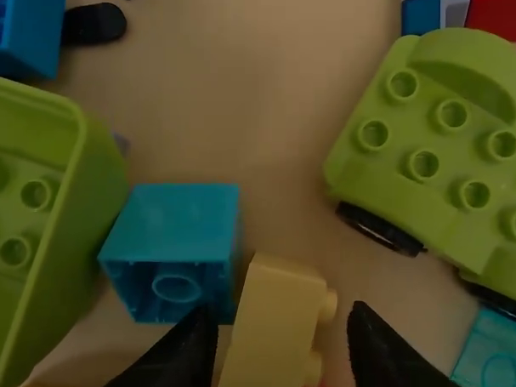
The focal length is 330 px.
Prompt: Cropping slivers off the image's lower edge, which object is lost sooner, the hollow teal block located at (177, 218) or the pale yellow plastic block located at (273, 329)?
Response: the pale yellow plastic block

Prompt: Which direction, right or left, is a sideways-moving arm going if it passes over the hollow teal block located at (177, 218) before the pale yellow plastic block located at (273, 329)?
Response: right

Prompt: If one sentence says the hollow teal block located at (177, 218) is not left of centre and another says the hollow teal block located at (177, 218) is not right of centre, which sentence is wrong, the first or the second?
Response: the first

